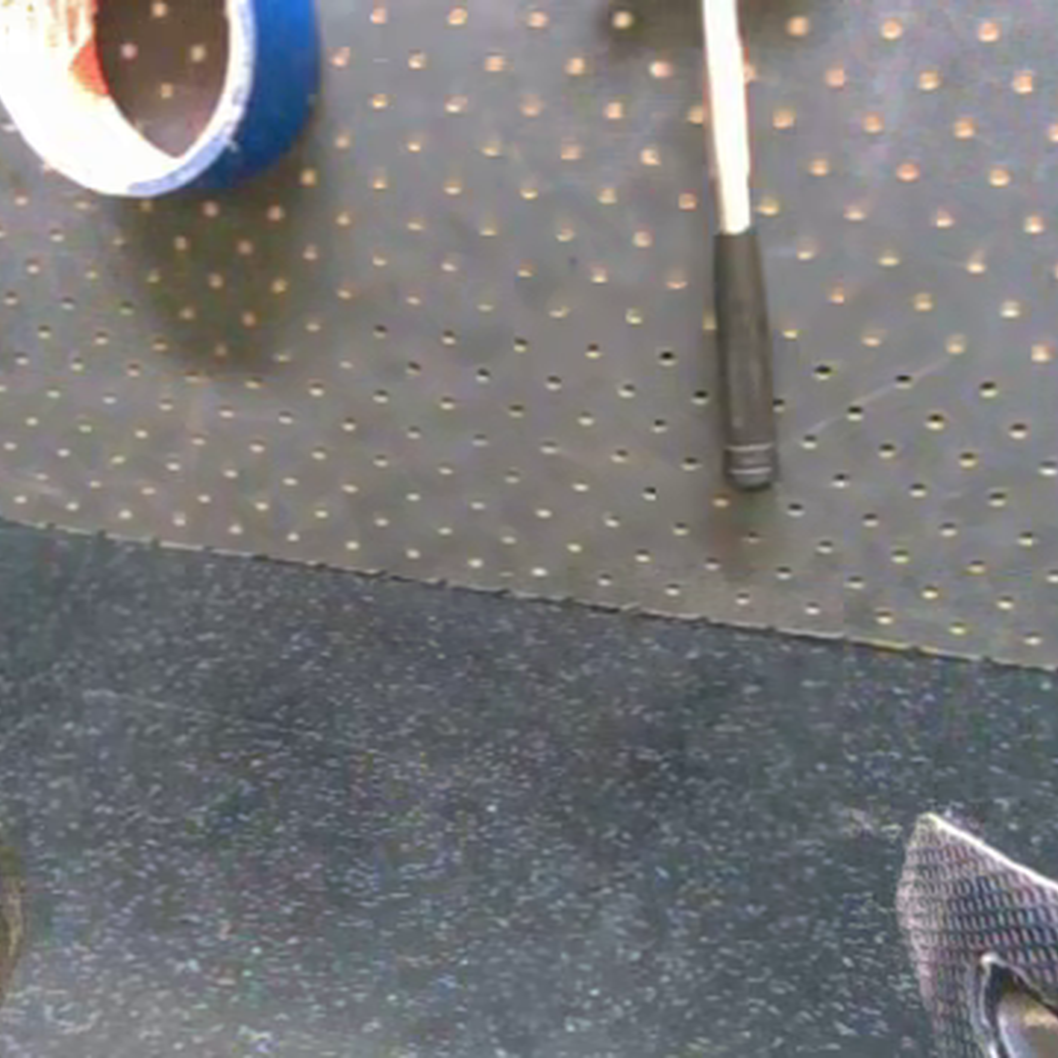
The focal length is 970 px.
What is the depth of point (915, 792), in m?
0.298
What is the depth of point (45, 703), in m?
0.333
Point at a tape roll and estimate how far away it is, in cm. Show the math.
Location: (216, 127)
Endpoints: (1, 98), (312, 98)
Apparent size = 312 − 1 = 311 px
True size ≈ 9.7 cm
Distance from the camera = focal length × true size ÷ apparent size = 970 × 9.7 ÷ 311 = 30.3 cm
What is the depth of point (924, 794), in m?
0.297
